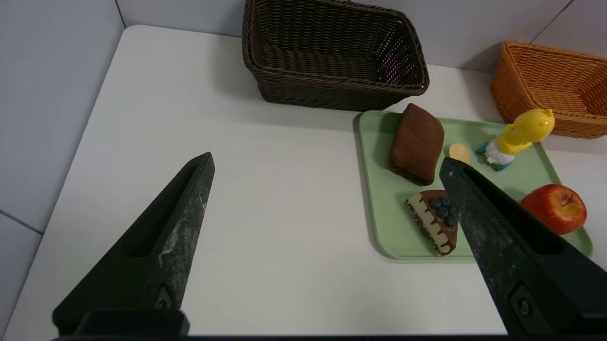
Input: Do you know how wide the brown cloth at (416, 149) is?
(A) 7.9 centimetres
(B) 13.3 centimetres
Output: A
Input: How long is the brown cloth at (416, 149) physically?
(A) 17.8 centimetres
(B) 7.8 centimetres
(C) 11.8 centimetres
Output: C
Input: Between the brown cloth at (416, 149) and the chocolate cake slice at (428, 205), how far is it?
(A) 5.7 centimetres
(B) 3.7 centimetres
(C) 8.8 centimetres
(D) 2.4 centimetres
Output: C
